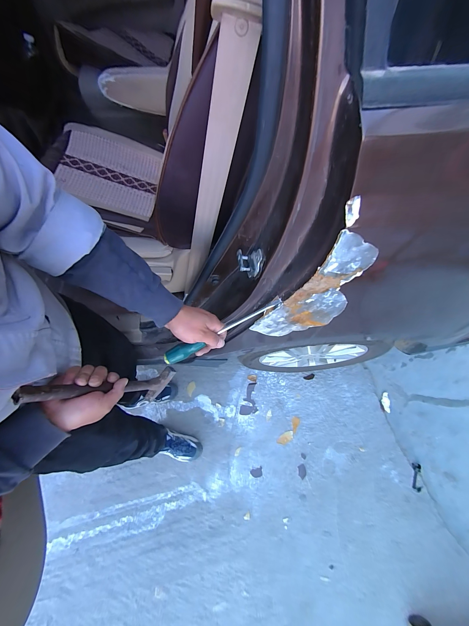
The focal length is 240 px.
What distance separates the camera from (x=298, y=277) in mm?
421

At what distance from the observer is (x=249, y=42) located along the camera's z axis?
0.295 meters

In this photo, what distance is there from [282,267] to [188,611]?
55.48 inches

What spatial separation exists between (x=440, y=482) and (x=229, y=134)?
1.695 metres

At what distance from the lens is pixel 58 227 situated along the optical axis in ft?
1.036

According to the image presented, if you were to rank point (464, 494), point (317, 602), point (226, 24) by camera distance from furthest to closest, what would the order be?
point (464, 494)
point (317, 602)
point (226, 24)

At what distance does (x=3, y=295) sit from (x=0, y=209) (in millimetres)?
93

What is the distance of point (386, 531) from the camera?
1080 mm

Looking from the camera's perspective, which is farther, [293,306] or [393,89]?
[293,306]

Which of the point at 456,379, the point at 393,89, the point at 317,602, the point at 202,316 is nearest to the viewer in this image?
the point at 393,89

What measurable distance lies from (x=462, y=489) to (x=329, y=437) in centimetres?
65.7

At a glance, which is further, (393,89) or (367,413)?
(367,413)

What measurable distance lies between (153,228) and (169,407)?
2.887 feet

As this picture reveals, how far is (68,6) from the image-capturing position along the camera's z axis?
1.181 meters

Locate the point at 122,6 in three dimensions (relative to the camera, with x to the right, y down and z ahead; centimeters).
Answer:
(-55.1, -151.0, 118.9)

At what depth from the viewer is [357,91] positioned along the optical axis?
0.225m

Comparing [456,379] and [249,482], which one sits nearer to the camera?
[249,482]

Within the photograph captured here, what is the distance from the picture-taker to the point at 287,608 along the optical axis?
0.981 m

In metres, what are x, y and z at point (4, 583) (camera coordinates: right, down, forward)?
(-0.503, 0.591, 0.528)

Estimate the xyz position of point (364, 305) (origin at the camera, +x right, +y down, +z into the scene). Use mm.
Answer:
(391, -23, 724)

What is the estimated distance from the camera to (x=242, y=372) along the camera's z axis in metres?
1.307

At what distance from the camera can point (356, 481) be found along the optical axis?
1150mm

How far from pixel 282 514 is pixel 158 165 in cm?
154.8
